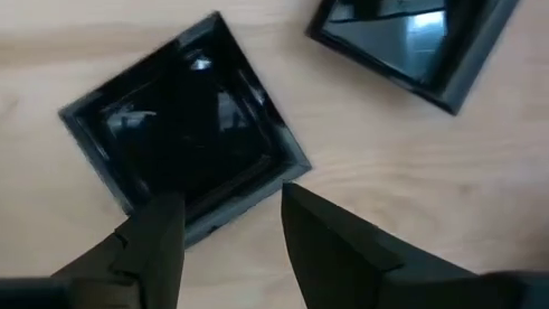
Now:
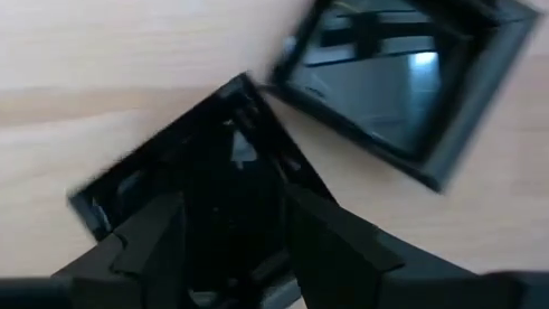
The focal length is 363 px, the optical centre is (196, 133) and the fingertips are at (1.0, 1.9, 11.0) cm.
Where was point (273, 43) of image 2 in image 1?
out of view
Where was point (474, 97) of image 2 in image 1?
[483, 34]
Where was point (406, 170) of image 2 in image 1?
[426, 98]
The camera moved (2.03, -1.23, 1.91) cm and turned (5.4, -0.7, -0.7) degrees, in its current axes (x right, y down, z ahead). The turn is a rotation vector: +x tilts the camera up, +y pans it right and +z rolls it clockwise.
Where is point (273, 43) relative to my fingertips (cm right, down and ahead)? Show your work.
Same point in image 1: out of view, so can't triangulate
Estimated depth ≈ 12.0 cm
Right of the camera = (x - centre x) * depth / focal length = (273 - 196) * 12.0 / 363 = 2.5 cm
Down from the camera = (y - centre y) * depth / focal length = (43 - 133) * 12.0 / 363 = -3.0 cm
Offset = (right, down, depth) - fingertips = (2.5, -3.0, 12.0) - (1.0, 1.9, 11.0) = (1.5, -4.9, 1.0) cm
Is that point where the fingertips would close? no
